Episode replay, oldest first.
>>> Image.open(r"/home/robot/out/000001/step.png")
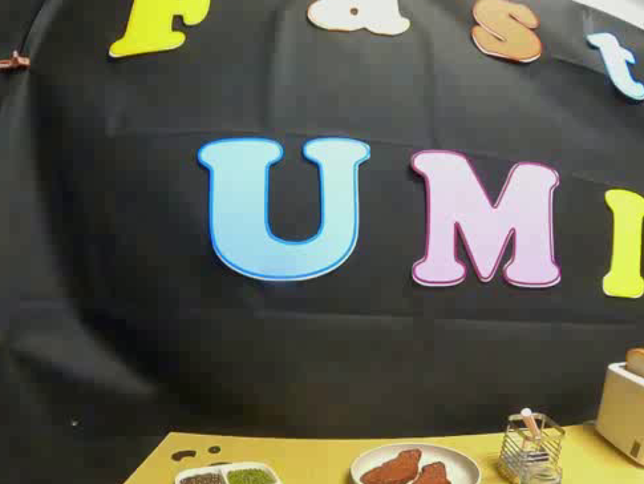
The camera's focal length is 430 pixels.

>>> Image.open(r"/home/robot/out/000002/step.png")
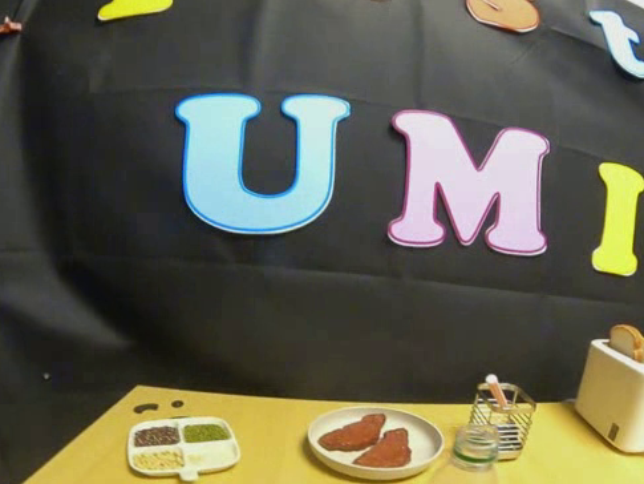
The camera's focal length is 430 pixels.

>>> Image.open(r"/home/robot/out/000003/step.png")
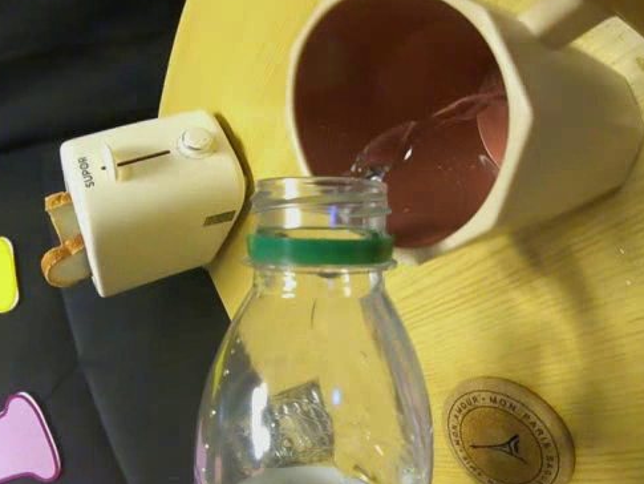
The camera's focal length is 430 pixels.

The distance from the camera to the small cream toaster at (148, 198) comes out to 14 inches.
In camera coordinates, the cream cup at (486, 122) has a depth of 7 inches.
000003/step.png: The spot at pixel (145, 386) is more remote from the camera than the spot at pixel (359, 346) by 19 inches.
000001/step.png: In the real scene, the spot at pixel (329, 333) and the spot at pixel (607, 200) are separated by 30 inches, point to point.
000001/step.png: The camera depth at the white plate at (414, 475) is 22 inches.
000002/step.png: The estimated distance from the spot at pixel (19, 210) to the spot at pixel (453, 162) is 35 inches.
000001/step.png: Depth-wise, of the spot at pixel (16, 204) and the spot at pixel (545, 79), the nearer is the spot at pixel (16, 204).
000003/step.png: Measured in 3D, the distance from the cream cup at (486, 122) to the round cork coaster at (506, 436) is 8 inches.
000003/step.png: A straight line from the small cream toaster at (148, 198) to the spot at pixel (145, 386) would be 14 inches long.
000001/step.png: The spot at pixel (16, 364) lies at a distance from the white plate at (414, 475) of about 32 inches.
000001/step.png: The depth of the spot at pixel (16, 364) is 27 inches.
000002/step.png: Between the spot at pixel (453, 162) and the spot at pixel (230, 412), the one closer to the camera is the spot at pixel (230, 412).
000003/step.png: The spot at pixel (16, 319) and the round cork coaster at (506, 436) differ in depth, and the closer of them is the round cork coaster at (506, 436).
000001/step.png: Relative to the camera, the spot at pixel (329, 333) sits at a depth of 31 inches.
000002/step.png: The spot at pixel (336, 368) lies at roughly 31 inches from the camera.
